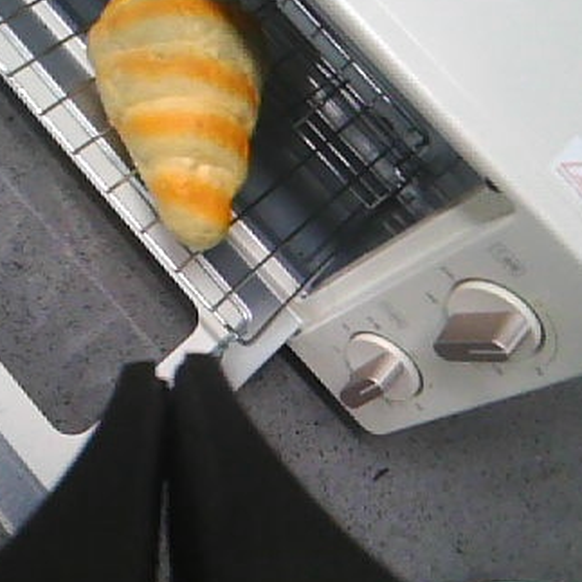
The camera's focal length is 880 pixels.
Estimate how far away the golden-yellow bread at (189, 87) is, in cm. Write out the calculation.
Real size ≈ 7.1 cm
Endpoints: (115, 127), (257, 52)
Apparent size = √((257 - 115)² + (127 - 52)²) = 161 px
Depth = focal length · real size / apparent size = 880 · 7.1 / 161 = 38.8 cm
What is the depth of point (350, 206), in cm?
47.7
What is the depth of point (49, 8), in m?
0.458
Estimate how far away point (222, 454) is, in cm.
8.7
